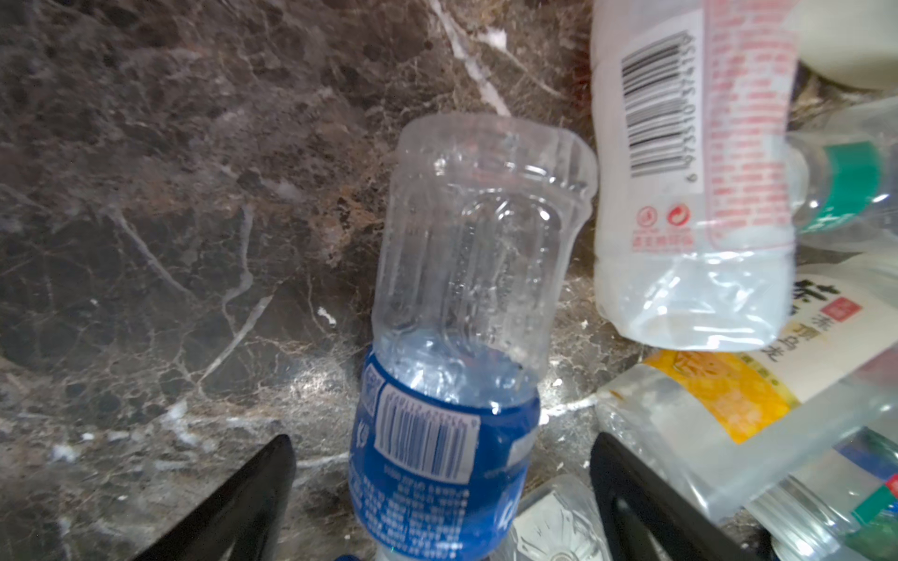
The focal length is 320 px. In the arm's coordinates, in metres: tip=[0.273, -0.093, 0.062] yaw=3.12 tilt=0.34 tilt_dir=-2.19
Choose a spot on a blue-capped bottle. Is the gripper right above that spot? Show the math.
Blue-capped bottle: at (494, 180)
Spot straight below the gripper: (441, 450)
Error right in the image ≈ 0.012 m
Error up in the image ≈ 0.074 m
Image right, in the arm's axes = (cos(yaw), sin(yaw)) = (cos(3.12), sin(3.12)) = (-1.000, 0.022)
Image up, in the arm's axes = (-sin(yaw), cos(yaw)) = (-0.022, -1.000)
Move = error right × image right + error up × image up = 0.012 × (-1.000, 0.022) + 0.074 × (-0.022, -1.000) = (-0.014, -0.074) m
Target = tip + move = (0.273, -0.093) + (-0.014, -0.074) = (0.259, -0.167) m
Length of the move = √((-0.014)² + (-0.074)²) = 0.075 m
Lined up (within 0.02 m)? 0.075 ≥ 0.02, so no
